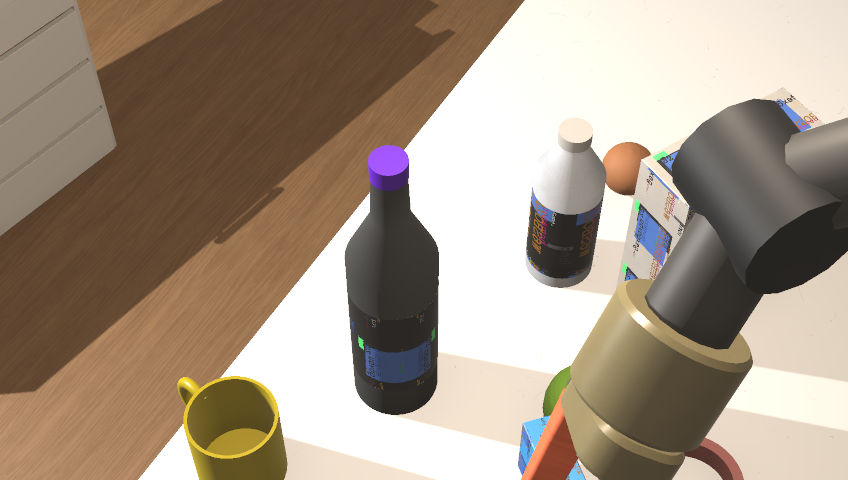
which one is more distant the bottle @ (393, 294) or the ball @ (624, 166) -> the ball
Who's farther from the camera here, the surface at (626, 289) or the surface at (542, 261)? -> the surface at (542, 261)
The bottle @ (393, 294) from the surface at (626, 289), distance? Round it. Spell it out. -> forty-two centimetres
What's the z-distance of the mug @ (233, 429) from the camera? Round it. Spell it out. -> one hundred fifteen centimetres
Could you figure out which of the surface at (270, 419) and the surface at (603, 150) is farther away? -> the surface at (603, 150)
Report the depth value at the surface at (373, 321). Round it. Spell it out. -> one hundred five centimetres
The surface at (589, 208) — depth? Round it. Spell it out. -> one hundred sixteen centimetres
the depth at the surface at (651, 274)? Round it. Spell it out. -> one hundred fifteen centimetres
